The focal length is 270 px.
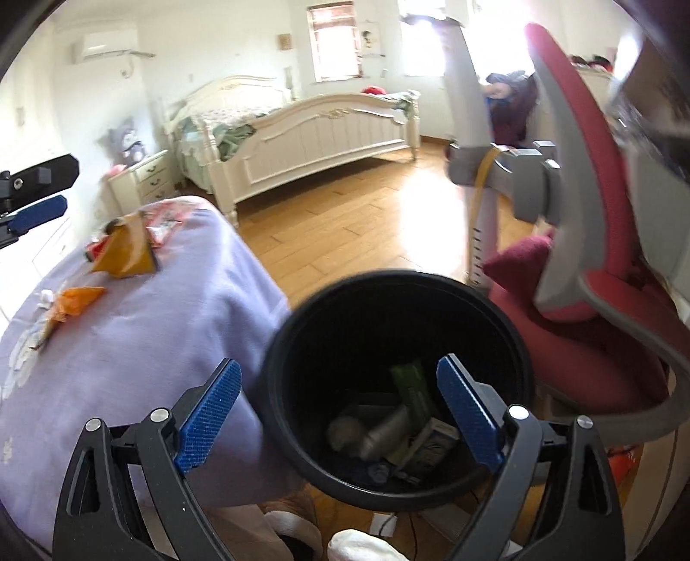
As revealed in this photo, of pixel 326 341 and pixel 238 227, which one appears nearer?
pixel 326 341

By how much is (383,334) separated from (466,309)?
128mm

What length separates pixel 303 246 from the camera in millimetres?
1243

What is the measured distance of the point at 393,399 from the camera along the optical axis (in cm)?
41.3

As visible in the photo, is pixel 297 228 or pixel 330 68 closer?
pixel 297 228

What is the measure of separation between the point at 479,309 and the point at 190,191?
2894 mm

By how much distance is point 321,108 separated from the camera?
58.29 inches

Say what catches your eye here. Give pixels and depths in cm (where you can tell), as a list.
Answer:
- black bin (388, 276): 32.6 cm
- green packet (409, 384)
- white carton (431, 444)
- grey bottle (384, 431): 37.2 cm

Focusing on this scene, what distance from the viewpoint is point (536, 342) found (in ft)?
0.883

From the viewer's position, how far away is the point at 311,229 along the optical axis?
135.8cm

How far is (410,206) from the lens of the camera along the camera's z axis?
1.462 m

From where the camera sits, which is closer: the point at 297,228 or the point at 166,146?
the point at 297,228

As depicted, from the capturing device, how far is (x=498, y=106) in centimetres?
148.4

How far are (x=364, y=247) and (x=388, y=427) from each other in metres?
0.902

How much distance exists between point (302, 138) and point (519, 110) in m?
1.817

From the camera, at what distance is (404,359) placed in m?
0.393

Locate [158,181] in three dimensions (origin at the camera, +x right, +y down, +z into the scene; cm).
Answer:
(-181.9, -108.6, 204.7)

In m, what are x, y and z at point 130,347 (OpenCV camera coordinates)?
(-0.139, 0.038, 0.133)
